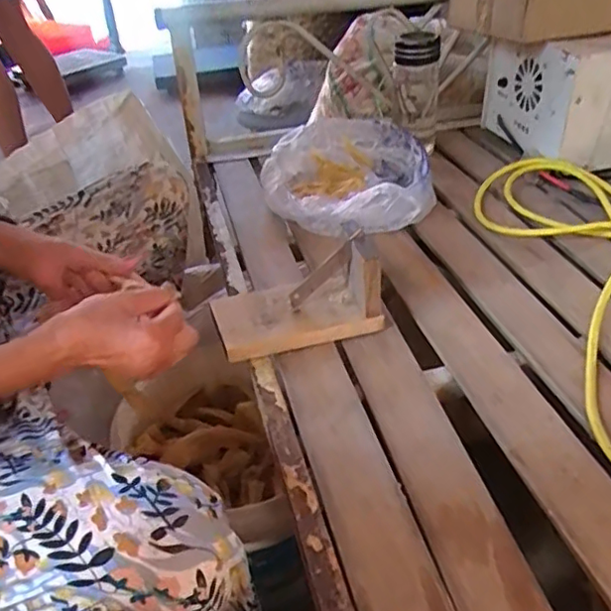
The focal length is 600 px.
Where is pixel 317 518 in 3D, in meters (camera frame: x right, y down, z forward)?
(0.009, 0.154, 0.431)

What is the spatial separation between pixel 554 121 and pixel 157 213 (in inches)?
21.69

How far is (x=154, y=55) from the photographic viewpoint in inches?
102.11

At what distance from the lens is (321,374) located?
55.1 centimetres

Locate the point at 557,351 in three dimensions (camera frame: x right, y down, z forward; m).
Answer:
(0.240, 0.044, 0.568)

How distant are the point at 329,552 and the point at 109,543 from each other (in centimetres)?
14.9

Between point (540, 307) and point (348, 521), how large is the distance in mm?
330

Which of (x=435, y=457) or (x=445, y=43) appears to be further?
(x=445, y=43)

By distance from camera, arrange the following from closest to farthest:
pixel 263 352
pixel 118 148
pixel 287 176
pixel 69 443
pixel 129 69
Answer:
1. pixel 69 443
2. pixel 263 352
3. pixel 287 176
4. pixel 118 148
5. pixel 129 69

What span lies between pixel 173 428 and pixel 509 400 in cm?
38.6

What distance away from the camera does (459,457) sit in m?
0.471

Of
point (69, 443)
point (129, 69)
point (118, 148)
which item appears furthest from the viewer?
point (129, 69)

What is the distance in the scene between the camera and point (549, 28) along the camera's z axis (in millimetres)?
798

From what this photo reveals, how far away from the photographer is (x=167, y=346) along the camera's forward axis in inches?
18.79

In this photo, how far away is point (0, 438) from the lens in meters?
0.469

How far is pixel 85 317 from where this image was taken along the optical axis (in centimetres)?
46.5

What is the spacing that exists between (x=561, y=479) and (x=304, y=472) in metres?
0.194

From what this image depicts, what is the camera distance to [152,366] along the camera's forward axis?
0.481 m

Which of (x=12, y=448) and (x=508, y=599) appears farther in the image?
(x=12, y=448)

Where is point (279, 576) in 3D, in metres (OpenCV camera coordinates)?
(-0.029, 0.296, 0.650)

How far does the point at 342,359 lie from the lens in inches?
22.32

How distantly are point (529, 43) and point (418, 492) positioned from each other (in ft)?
2.200

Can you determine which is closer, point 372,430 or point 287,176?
point 372,430
